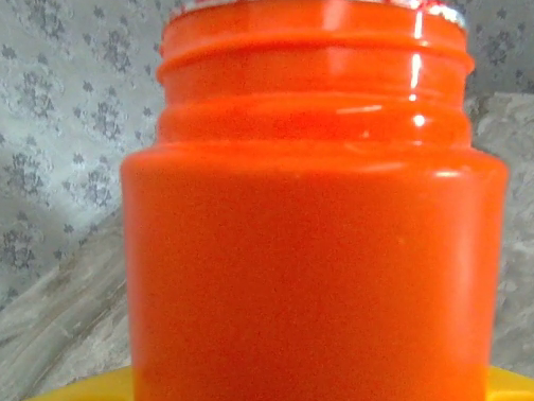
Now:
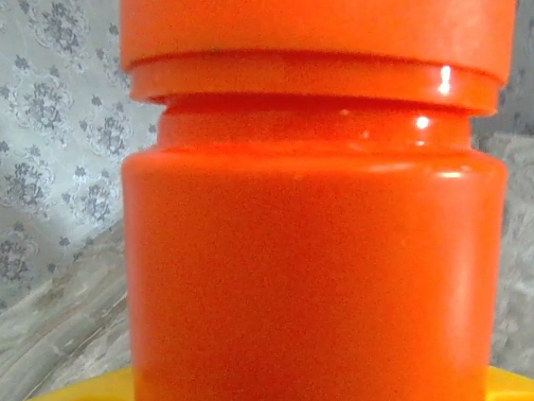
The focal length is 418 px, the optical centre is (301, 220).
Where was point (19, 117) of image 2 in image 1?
[11, 107]
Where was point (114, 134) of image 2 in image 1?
[109, 119]
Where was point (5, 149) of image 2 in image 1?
[1, 140]
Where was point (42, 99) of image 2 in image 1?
[33, 88]
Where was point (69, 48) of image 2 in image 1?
[55, 34]
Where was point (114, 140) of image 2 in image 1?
[110, 125]
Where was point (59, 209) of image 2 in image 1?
[61, 197]
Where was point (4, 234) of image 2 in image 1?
[9, 224]
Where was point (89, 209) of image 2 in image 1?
[90, 195]
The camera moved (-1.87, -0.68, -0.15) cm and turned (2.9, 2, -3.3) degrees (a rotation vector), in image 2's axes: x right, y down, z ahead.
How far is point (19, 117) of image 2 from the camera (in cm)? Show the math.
Match in image 1: (11, 107)
Lens distortion: small
Without the rotation = (11, 107) rotated by (-2.9, -2, 3.3) degrees = (0, 110)
Disparity in x = 0 - 19 = -19 px
Pixels from centre = 0 - 301 = -301 px
Depth = (focal length · move right - pixels from centre · move ahead) / disparity = (418 · (-1.87) - (-301) · (-0.15)) / (-19) = (-781.66 - 45.15) / (-19) = -826.81 / (-19) = 43.5 cm
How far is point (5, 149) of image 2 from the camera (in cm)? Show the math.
Match in image 1: (1, 140)
Lens distortion: small
Without the rotation = (1, 140) rotated by (-2.9, -2, 3.3) degrees = (-14, 142)
Disparity in x = -14 - 5 = -19 px
Pixels from centre = -14 - 301 = -315 px
Depth = (focal length · move right - pixels from centre · move ahead) / disparity = (418 · (-1.87) - (-315) · (-0.15)) / (-19) = (-781.66 - 47.25) / (-19) = -828.91 / (-19) = 43.6 cm
